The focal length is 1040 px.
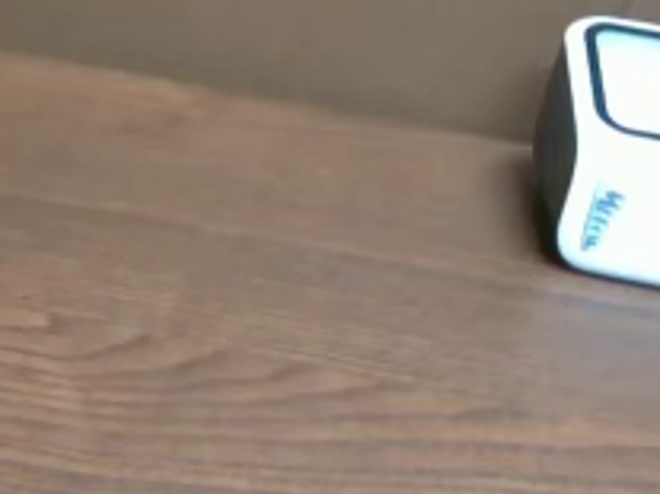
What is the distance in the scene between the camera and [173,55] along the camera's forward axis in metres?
0.631

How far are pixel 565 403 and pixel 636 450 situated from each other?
0.030 meters

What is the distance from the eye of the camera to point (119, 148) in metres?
0.528

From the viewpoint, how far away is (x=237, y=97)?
615mm

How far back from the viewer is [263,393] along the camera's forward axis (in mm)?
385

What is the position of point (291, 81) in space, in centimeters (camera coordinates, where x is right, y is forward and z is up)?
(-2.5, 63.6, 10.1)

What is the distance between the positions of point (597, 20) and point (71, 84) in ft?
0.929

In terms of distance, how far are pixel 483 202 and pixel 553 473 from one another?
20.0 cm

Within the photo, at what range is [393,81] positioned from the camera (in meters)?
0.632

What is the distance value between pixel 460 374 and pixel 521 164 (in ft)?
0.718

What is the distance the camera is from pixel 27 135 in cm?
51.7

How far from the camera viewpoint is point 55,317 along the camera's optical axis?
39.5 centimetres

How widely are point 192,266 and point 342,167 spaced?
142mm

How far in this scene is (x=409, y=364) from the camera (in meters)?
0.423

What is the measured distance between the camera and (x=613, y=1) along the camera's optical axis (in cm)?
60.5

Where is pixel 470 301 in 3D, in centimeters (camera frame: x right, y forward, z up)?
(5.8, 47.4, -2.3)

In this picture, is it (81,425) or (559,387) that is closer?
(81,425)

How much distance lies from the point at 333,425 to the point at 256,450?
0.034m

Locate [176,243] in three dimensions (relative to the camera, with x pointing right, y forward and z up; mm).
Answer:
(-69, 461, 1)
